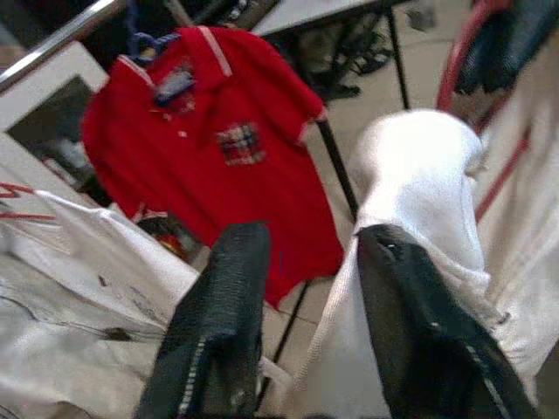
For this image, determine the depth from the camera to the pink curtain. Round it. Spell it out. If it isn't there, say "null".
null
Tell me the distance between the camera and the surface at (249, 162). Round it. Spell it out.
twenty-nine inches
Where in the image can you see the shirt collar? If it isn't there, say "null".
(419, 174)
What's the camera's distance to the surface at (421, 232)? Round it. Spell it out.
four inches
